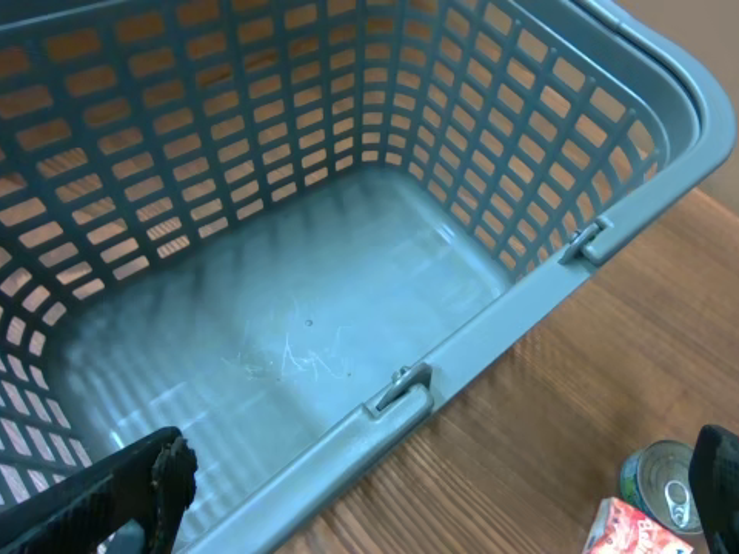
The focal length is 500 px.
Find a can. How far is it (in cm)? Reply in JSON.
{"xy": [655, 490], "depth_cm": 41.0}
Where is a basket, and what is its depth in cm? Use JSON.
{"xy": [293, 191], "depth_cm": 47.6}
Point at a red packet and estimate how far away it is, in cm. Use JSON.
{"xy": [628, 533], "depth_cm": 38.9}
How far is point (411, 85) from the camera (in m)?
0.446
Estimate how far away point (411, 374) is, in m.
0.158
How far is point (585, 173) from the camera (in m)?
0.364
